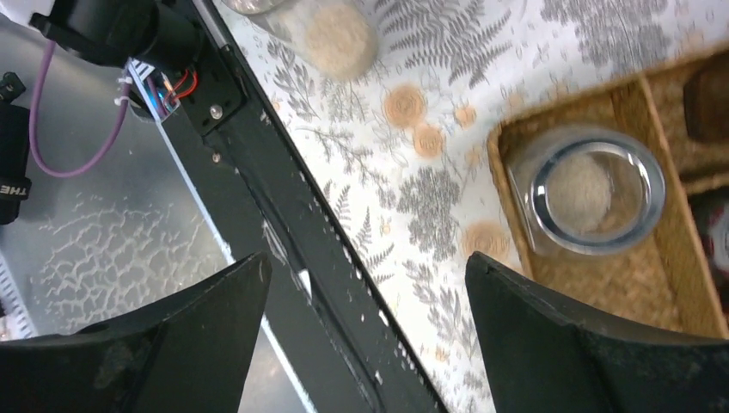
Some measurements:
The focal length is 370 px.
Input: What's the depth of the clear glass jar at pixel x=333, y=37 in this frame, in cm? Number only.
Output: 29
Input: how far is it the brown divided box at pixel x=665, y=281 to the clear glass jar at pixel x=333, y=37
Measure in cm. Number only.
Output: 32
